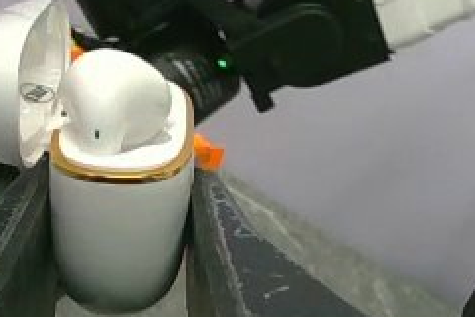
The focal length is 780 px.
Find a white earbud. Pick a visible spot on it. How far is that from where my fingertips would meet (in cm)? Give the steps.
Where the fingertips would meet: pixel (128, 182), depth ≈ 14.9 cm
White earbud: pixel (115, 96), depth ≈ 11.7 cm
Forward = object depth - fingertip depth = 11.7 - 14.9 = -3.2 cm
Right of the fingertips ≈ -0.1 cm
Down from the fingertips ≈ -1.7 cm
Straight-line distance = √(forward² + right² + down²) = √((-3.2)² + (-0.1)² + (-1.7)²) = 3.6 cm
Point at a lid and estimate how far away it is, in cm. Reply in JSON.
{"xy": [10, 64], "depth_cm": 12.4}
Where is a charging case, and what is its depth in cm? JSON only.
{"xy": [119, 205], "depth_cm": 11.4}
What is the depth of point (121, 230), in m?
0.116
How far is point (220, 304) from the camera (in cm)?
8.4
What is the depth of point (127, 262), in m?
0.118
